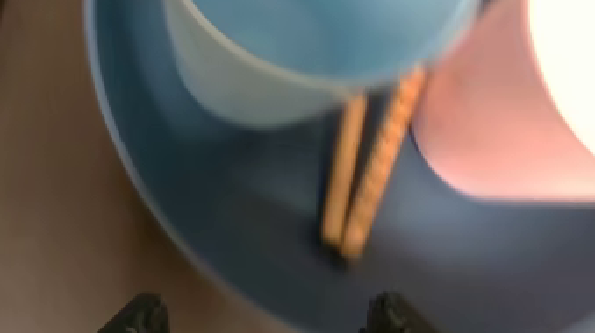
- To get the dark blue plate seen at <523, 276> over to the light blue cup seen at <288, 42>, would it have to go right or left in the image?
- Left
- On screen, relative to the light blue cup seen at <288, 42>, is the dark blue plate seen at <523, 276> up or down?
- Down
